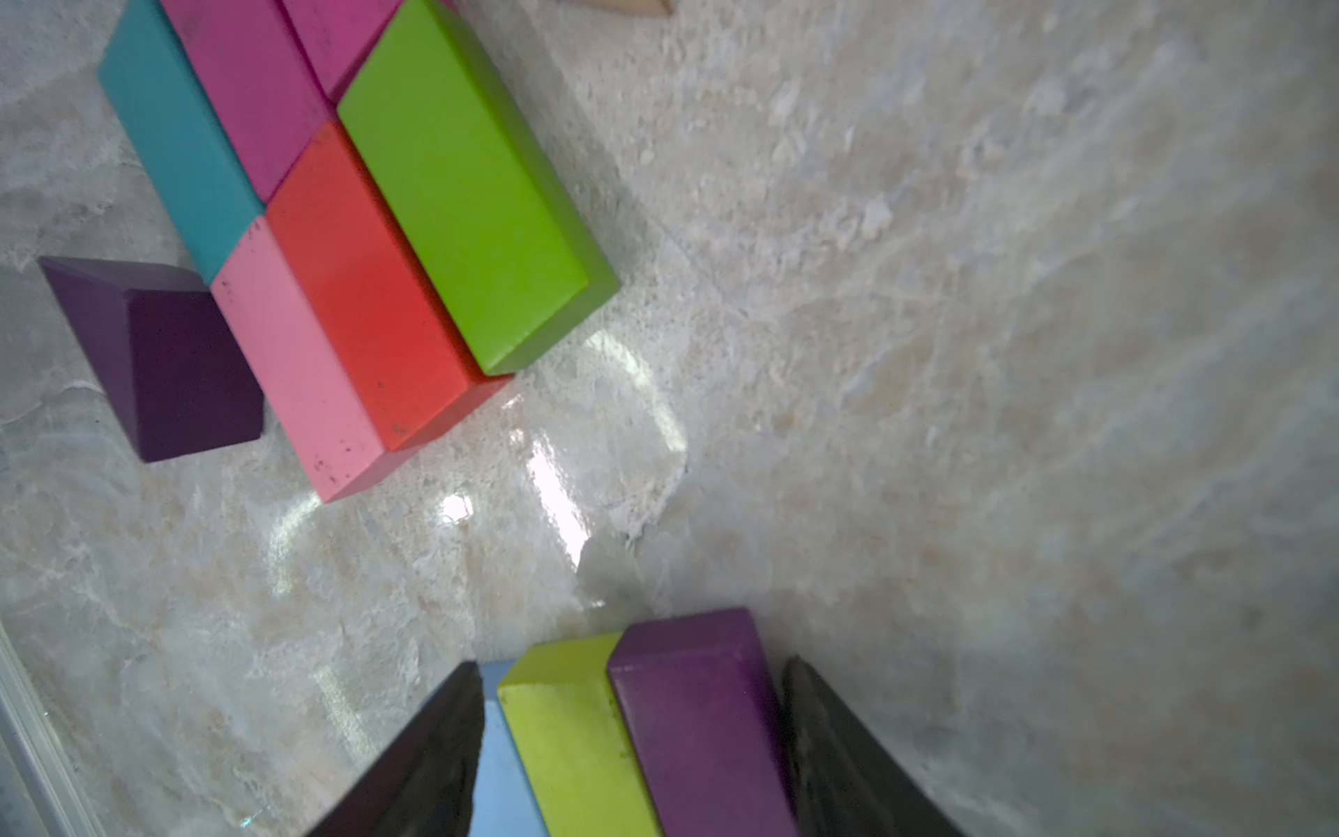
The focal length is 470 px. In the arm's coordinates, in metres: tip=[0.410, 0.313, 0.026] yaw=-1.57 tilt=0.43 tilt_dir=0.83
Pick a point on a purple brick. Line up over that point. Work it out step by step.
Purple brick: at (695, 724)
Where the gripper would land: (643, 686)
Gap right in the picture ~ 0.012 m
Gap up in the picture ~ -0.004 m
Picture right, in the arm's axes = (cos(yaw), sin(yaw)) = (cos(-1.57), sin(-1.57)) = (0.001, -1.000)
Picture up, in the arm's axes = (-sin(yaw), cos(yaw)) = (1.000, 0.001)
Move = gap right * picture right + gap up * picture up = 0.012 * (0.001, -1.000) + (-0.004) * (1.000, 0.001) = (-0.004, -0.012) m
New position = tip + move = (0.410, 0.313) + (-0.004, -0.012) = (0.406, 0.301) m
Distance to move = sqrt((-0.004)**2 + (-0.012)**2) = 0.013 m
Lined up to begin with (within 0.02 m)? 0.013 < 0.02, so yes
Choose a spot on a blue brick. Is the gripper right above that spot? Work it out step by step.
Blue brick: at (504, 790)
Where the gripper would land: (643, 686)
Gap right in the picture ~ -0.033 m
Gap up in the picture ~ -0.034 m
Picture right, in the arm's axes = (cos(yaw), sin(yaw)) = (cos(-1.57), sin(-1.57)) = (0.001, -1.000)
Picture up, in the arm's axes = (-sin(yaw), cos(yaw)) = (1.000, 0.001)
Move = gap right * picture right + gap up * picture up = -0.033 * (0.001, -1.000) + (-0.034) * (1.000, 0.001) = (-0.034, 0.033) m
New position = tip + move = (0.410, 0.313) + (-0.034, 0.033) = (0.376, 0.346) m
Distance to move = sqrt((-0.034)**2 + 0.033**2) = 0.047 m
Lined up (within 0.02 m)? 0.047 >= 0.02, so no
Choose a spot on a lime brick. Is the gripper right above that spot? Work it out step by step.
Lime brick: at (572, 738)
Where the gripper would land: (643, 686)
Gap right in the picture ~ -0.014 m
Gap up in the picture ~ -0.014 m
Picture right, in the arm's axes = (cos(yaw), sin(yaw)) = (cos(-1.57), sin(-1.57)) = (0.001, -1.000)
Picture up, in the arm's axes = (-sin(yaw), cos(yaw)) = (1.000, 0.001)
Move = gap right * picture right + gap up * picture up = -0.014 * (0.001, -1.000) + (-0.014) * (1.000, 0.001) = (-0.014, 0.014) m
New position = tip + move = (0.410, 0.313) + (-0.014, 0.014) = (0.396, 0.327) m
Distance to move = sqrt((-0.014)**2 + 0.014**2) = 0.01980 m
Lined up (within 0.02 m)? 0.01980 < 0.02, so yes
